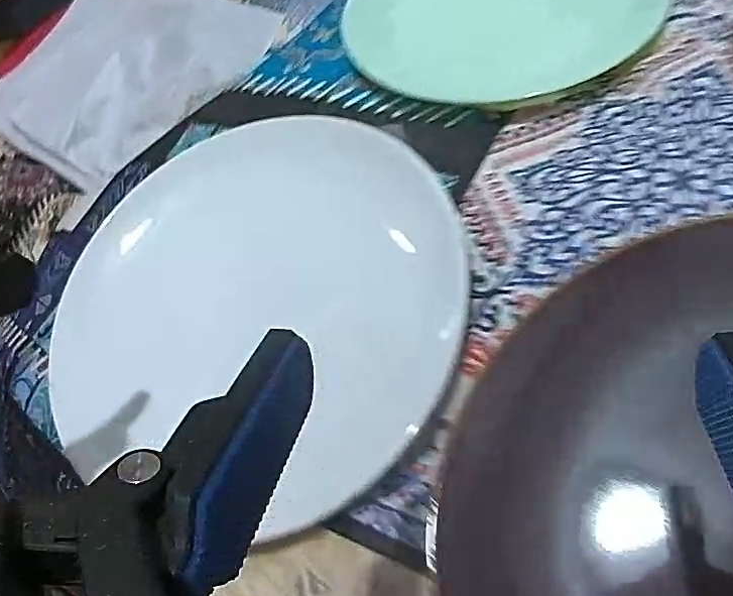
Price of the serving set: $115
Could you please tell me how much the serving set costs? $115
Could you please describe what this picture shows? A gripper with dark blue and black fingers reaches over several round plates in different colours, laid out on brightly patterned fabric.
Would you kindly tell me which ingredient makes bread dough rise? Yeast
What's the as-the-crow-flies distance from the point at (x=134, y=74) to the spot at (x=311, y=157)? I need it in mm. 506 mm
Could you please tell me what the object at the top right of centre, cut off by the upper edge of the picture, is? A light green plate
